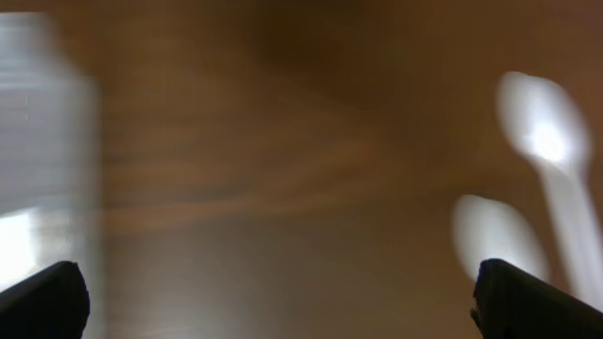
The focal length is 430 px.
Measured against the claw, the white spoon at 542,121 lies right.
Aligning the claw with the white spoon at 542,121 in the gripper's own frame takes 18.0 cm to the right and 3.4 cm down.
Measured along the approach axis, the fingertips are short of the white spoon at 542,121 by 19.2 cm.
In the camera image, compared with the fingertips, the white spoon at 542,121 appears higher.
